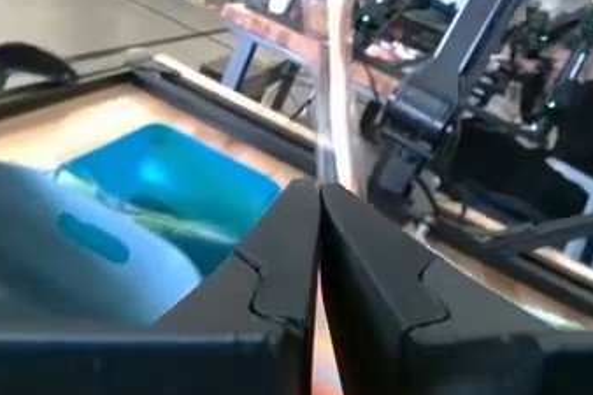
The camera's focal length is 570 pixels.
Q: left/right distance from the fingertips to the teal bin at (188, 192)
(Unit: mm) No need to be exact.
A: left: 79 mm
Q: Compute the distance along the gripper's forward axis from the finger tips to the teal bin. (Unit: mm) No need to be exact.
A: about 354 mm
